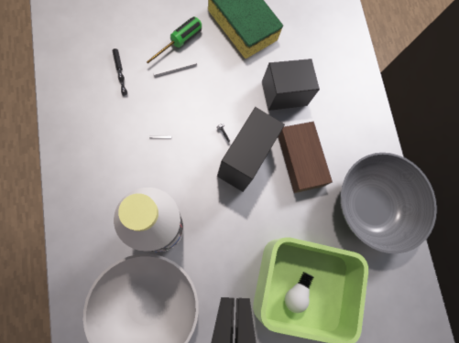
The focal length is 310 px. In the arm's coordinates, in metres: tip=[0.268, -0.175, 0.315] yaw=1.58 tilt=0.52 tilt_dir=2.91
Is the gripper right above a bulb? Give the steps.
Bulb: pixel (299, 294)
Where the gripper would land: (206, 272)
Gap right in the image ~ 0.115 m
Gap up in the image ~ -0.022 m
Image right, in the arm's axes = (cos(yaw), sin(yaw)) = (cos(1.58), sin(1.58)) = (-0.009, 1.000)
Image up, in the arm's axes = (-sin(yaw), cos(yaw)) = (-1.000, -0.009)
Move = gap right * image right + gap up * image up = 0.115 * (-0.009, 1.000) + (-0.022) * (-1.000, -0.009) = (0.021, 0.115) m
New position = tip + move = (0.268, -0.175) + (0.021, 0.115) = (0.289, -0.060) m
Length of the move = sqrt(0.021**2 + 0.115**2) = 0.117 m
Lined up (within 0.02 m)? 0.117 >= 0.02, so no
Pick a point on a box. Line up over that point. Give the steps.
Box: pixel (249, 149)
Where the gripper would land: (206, 272)
Gap right in the image ~ 0.040 m
Gap up in the image ~ 0.149 m
Image right, in the arm's axes = (cos(yaw), sin(yaw)) = (cos(1.58), sin(1.58)) = (-0.009, 1.000)
Image up, in the arm's axes = (-sin(yaw), cos(yaw)) = (-1.000, -0.009)
Move = gap right * image right + gap up * image up = 0.040 * (-0.009, 1.000) + 0.149 * (-1.000, -0.009) = (-0.149, 0.039) m
New position = tip + move = (0.268, -0.175) + (-0.149, 0.039) = (0.119, -0.136) m
Length of the move = sqrt((-0.149)**2 + 0.039**2) = 0.154 m
Lined up before the move (within 0.02 m)? 0.154 >= 0.02, so no
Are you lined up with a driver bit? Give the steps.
Driver bit: pixel (161, 137)
Where the gripper would land: (206, 272)
Gap right in the image ~ -0.072 m
Gap up in the image ~ 0.182 m
Image right, in the arm's axes = (cos(yaw), sin(yaw)) = (cos(1.58), sin(1.58)) = (-0.009, 1.000)
Image up, in the arm's axes = (-sin(yaw), cos(yaw)) = (-1.000, -0.009)
Move = gap right * image right + gap up * image up = -0.072 * (-0.009, 1.000) + 0.182 * (-1.000, -0.009) = (-0.181, -0.074) m
New position = tip + move = (0.268, -0.175) + (-0.181, -0.074) = (0.087, -0.249) m
Length of the move = sqrt((-0.181)**2 + (-0.074)**2) = 0.196 m
Lined up (within 0.02 m)? 0.196 >= 0.02, so no
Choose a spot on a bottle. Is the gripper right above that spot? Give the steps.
Bottle: pixel (145, 217)
Where the gripper would land: (206, 272)
Gap right in the image ~ -0.059 m
Gap up in the image ~ 0.052 m
Image right, in the arm's axes = (cos(yaw), sin(yaw)) = (cos(1.58), sin(1.58)) = (-0.009, 1.000)
Image up, in the arm's axes = (-sin(yaw), cos(yaw)) = (-1.000, -0.009)
Move = gap right * image right + gap up * image up = -0.059 * (-0.009, 1.000) + 0.052 * (-1.000, -0.009) = (-0.051, -0.059) m
New position = tip + move = (0.268, -0.175) + (-0.051, -0.059) = (0.217, -0.234) m
Length of the move = sqrt((-0.051)**2 + (-0.059)**2) = 0.078 m
Lined up (within 0.02 m)? 0.078 >= 0.02, so no
